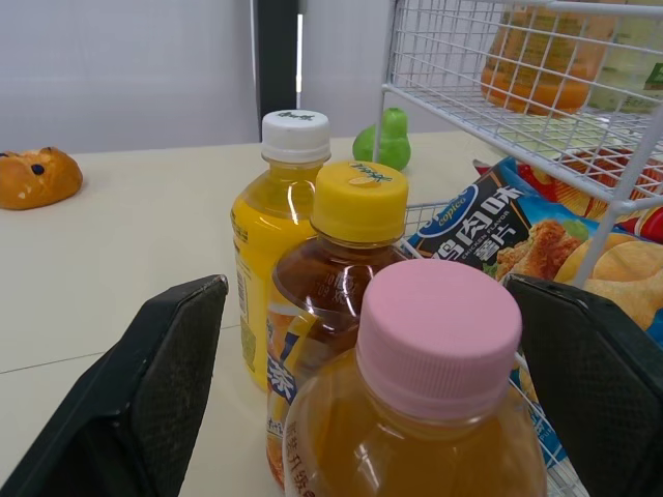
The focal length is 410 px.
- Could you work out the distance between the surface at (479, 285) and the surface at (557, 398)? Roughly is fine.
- 3 cm.
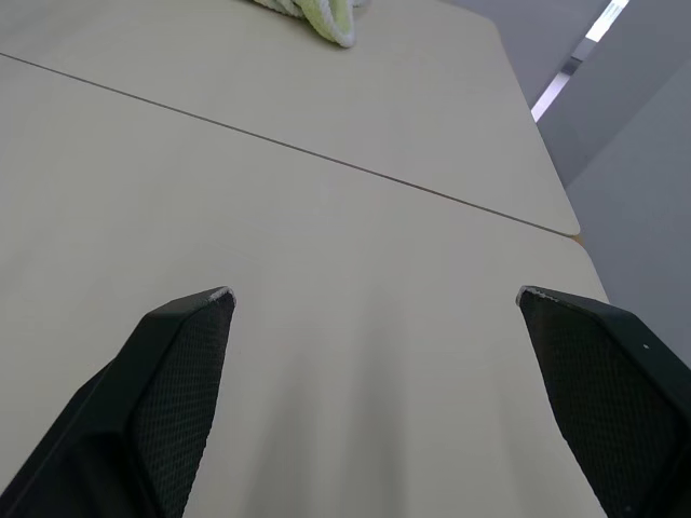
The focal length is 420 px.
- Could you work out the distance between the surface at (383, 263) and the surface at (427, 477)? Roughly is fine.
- 10 cm.
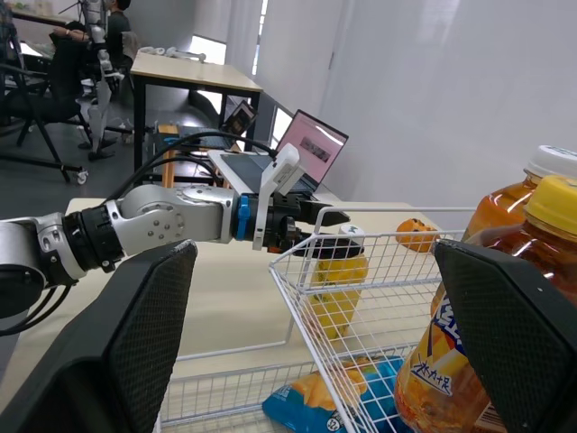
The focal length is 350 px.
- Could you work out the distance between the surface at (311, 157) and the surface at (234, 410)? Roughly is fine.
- 94 cm.
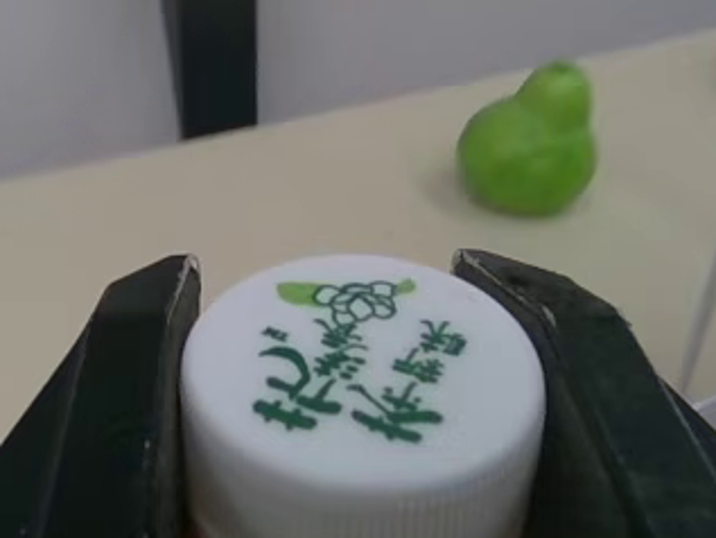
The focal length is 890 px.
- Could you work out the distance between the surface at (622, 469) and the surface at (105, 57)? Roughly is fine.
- 64 cm.
